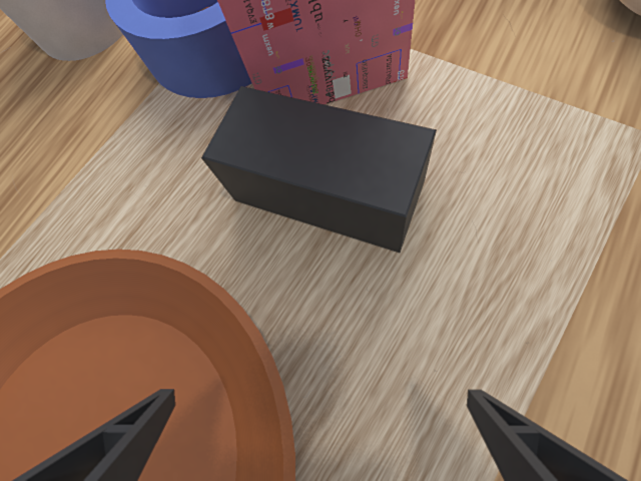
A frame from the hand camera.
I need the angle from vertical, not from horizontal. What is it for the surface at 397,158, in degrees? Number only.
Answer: 90
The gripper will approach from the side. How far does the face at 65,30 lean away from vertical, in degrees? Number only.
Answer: 1
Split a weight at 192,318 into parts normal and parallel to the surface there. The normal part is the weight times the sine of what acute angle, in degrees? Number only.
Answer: 56
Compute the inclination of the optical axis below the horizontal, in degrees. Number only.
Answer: 68
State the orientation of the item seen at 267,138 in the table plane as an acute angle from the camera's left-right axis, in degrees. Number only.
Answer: 22
